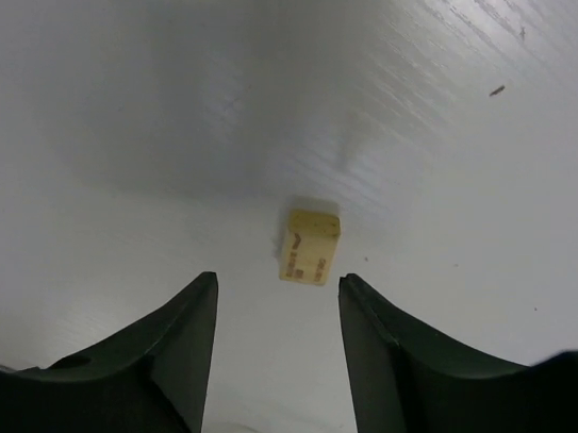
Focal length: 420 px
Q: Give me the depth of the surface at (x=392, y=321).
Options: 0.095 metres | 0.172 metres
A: 0.095 metres
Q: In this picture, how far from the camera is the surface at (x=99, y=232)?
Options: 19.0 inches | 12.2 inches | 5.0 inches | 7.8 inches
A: 7.8 inches
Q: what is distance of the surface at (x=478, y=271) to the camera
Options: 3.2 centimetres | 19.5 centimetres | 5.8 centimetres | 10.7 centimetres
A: 19.5 centimetres
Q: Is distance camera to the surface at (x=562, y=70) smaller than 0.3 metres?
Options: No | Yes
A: Yes
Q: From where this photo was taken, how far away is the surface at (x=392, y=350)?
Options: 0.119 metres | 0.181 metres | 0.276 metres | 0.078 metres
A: 0.078 metres
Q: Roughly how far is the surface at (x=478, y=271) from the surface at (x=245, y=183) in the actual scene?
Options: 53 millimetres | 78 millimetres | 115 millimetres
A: 115 millimetres
